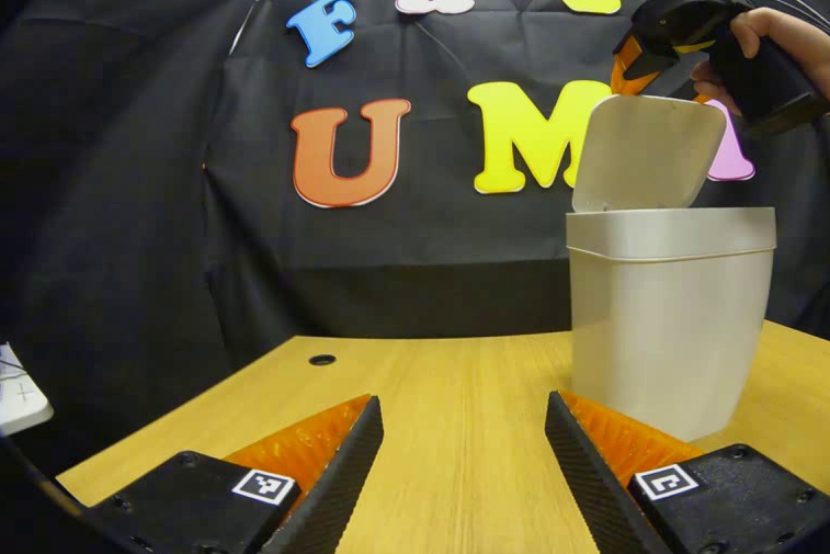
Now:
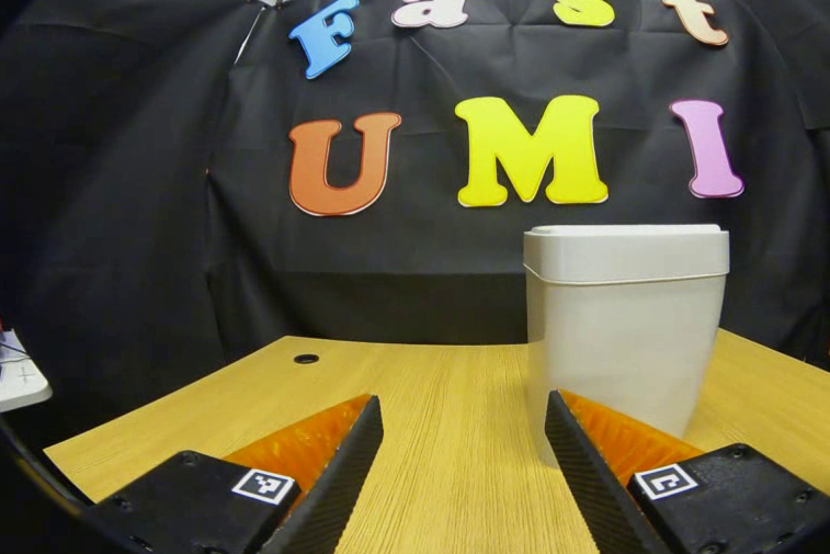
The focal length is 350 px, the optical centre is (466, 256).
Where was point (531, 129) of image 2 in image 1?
[546, 114]
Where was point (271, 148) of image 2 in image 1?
[272, 139]
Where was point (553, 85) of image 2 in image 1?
[565, 70]
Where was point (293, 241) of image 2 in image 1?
[299, 236]
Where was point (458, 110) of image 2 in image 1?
[471, 95]
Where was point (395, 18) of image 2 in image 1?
[399, 4]
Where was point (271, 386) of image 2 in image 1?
[287, 391]
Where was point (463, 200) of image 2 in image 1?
[479, 186]
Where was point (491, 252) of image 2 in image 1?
[511, 240]
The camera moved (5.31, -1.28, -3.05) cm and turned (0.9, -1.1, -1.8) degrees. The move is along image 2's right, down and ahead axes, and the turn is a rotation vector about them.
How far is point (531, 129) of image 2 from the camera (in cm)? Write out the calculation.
In image 1: (546, 114)
Lens distortion: too large to triangulate
Depth ≈ 72.6 cm
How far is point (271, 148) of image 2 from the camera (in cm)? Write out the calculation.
In image 1: (272, 139)
Lens distortion: too large to triangulate
Depth ≈ 75.0 cm
